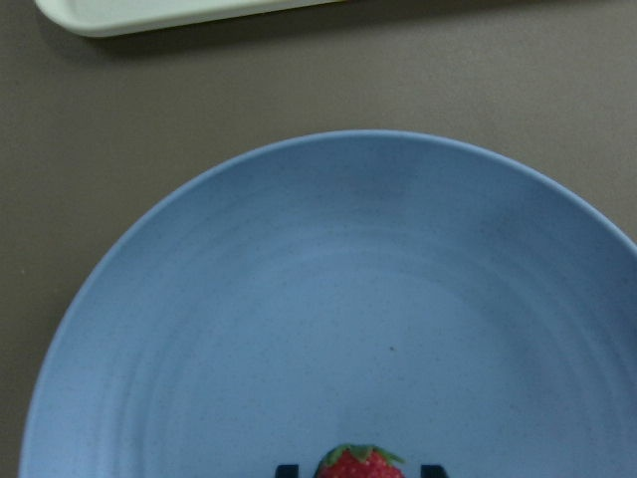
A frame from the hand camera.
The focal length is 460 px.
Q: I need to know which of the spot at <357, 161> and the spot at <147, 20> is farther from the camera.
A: the spot at <147, 20>
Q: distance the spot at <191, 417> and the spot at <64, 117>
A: 14.4 centimetres
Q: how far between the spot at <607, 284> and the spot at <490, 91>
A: 9.0 centimetres
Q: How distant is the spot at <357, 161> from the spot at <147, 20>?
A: 11.6 centimetres
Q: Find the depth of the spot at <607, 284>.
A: 15.3 centimetres
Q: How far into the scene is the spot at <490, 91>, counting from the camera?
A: 19.3 centimetres
